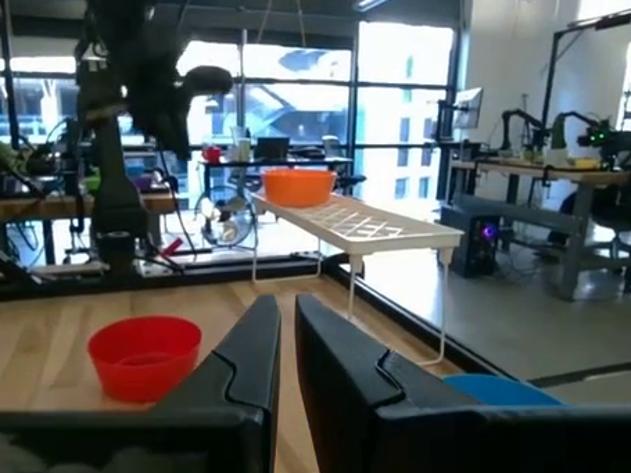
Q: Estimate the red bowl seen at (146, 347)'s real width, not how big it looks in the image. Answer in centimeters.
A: About 10.9 cm
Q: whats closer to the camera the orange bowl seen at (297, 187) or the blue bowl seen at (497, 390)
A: The blue bowl
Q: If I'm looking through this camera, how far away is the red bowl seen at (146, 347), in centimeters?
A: About 51.4 cm
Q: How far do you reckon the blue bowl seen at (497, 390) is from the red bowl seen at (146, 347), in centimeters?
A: About 35.6 cm
